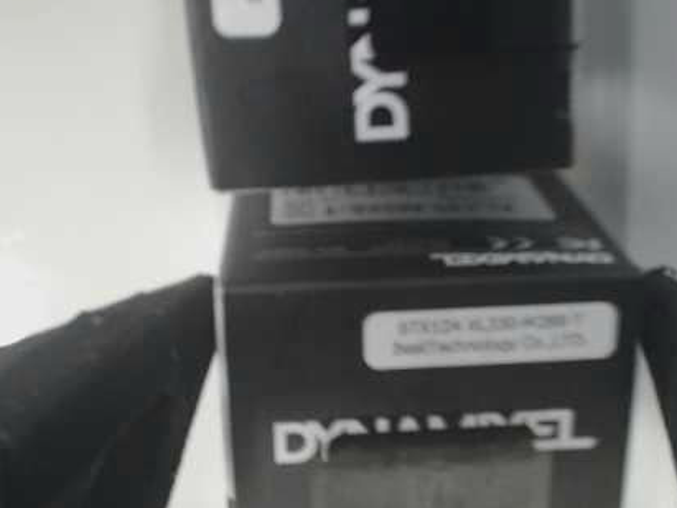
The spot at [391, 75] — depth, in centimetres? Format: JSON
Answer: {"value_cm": 13.8}
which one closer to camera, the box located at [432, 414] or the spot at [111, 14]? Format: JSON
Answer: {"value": "box located at [432, 414]"}
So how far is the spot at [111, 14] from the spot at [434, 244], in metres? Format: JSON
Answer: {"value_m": 0.073}
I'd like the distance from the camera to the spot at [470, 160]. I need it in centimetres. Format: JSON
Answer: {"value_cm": 14.1}
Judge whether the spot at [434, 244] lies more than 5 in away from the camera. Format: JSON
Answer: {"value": true}
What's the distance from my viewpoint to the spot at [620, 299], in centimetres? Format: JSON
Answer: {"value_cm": 15.0}
